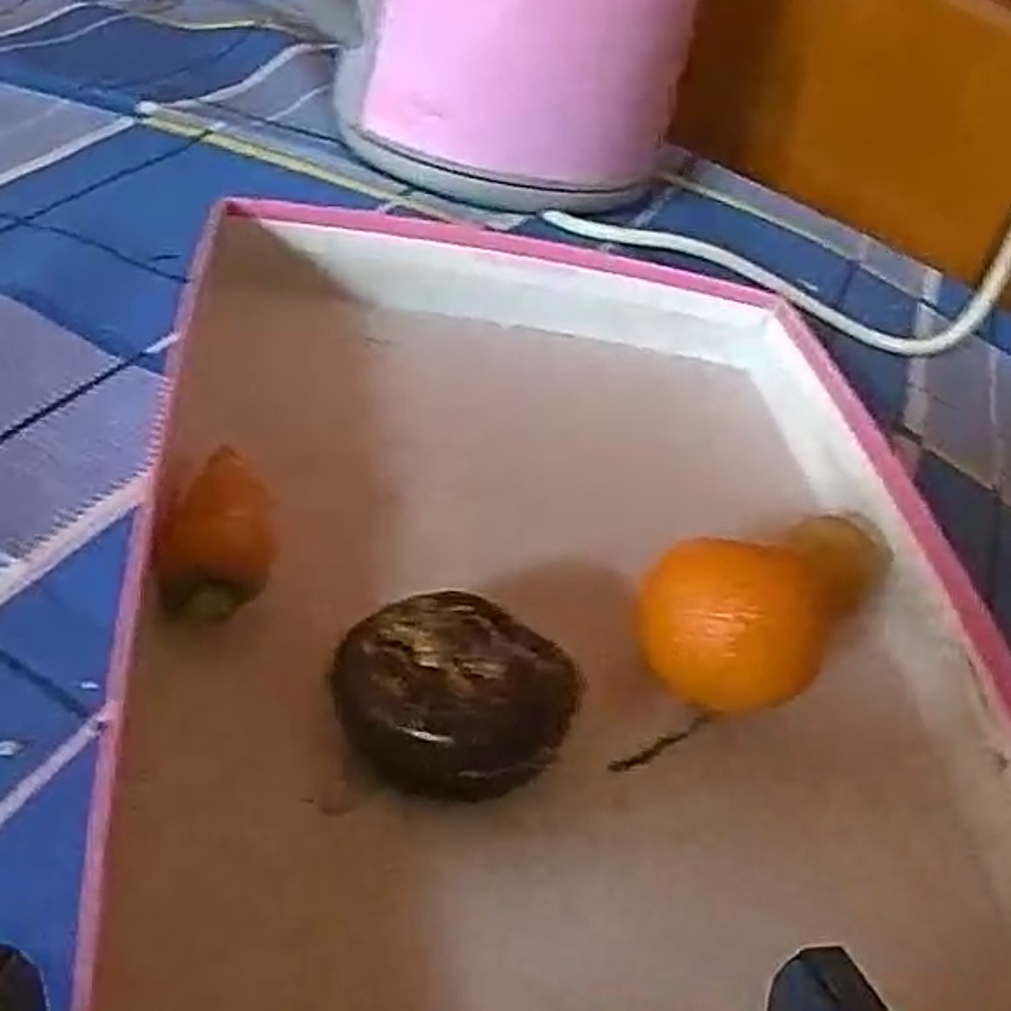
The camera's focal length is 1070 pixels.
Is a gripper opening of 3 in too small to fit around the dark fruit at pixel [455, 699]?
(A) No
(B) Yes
(A) No

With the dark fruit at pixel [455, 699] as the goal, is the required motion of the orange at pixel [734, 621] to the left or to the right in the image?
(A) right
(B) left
(B) left

